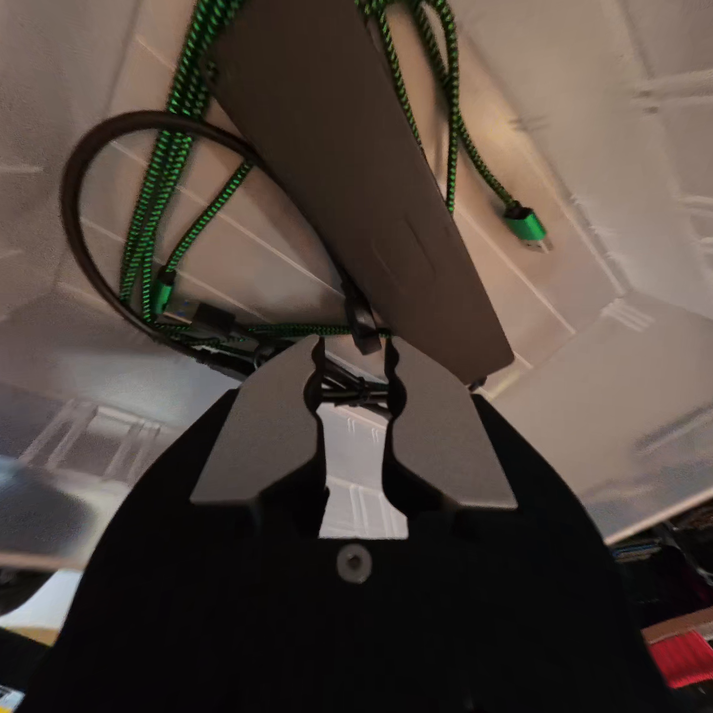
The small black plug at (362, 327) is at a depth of 151 mm.
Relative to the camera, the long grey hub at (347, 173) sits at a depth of 104 mm.
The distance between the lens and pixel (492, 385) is 220 mm.
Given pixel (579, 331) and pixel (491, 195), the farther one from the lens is pixel (579, 331).
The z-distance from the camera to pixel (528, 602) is 46 mm.
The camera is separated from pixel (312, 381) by 100 mm.
